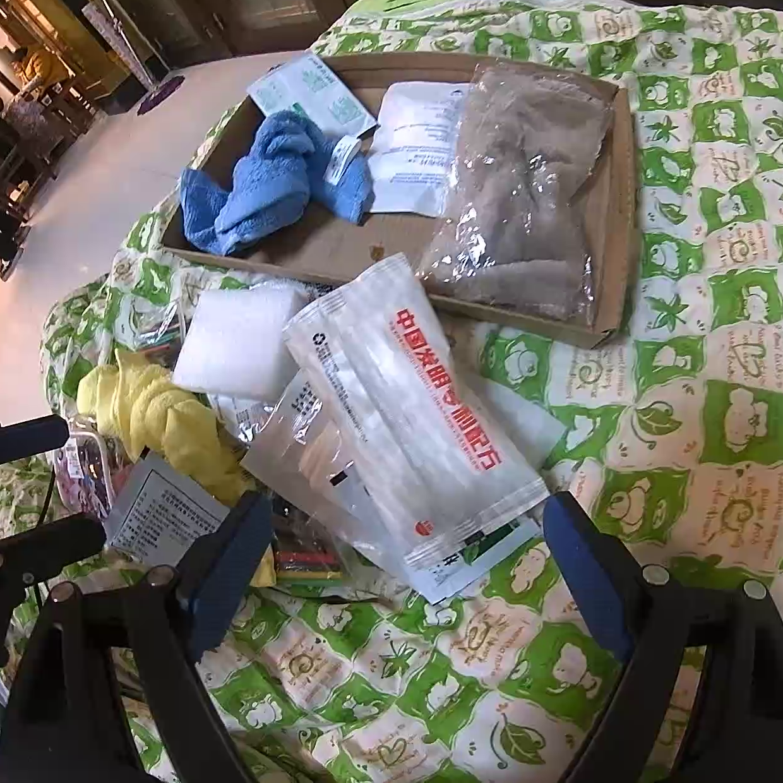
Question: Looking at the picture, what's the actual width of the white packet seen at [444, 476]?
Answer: 5.9 cm

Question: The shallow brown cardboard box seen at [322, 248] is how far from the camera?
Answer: 23.6 cm

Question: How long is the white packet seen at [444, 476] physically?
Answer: 13.5 cm

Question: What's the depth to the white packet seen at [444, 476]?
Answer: 16.4 cm

